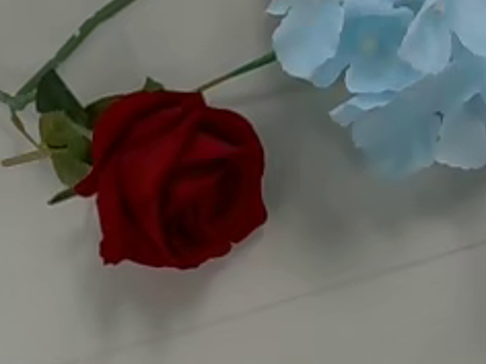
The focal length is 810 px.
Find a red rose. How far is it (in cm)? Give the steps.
Pixel: (180, 179)
Opposite edges: (83, 179), (260, 179)
Span in pixels = 260 - 83 = 177 px
Physical span: about 7.6 cm
Distance = focal length * physical span / span in pixels = 810 * 7.6 / 177 = 34.8 cm
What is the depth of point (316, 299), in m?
0.349
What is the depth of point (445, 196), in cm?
34.4
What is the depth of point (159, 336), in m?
0.370
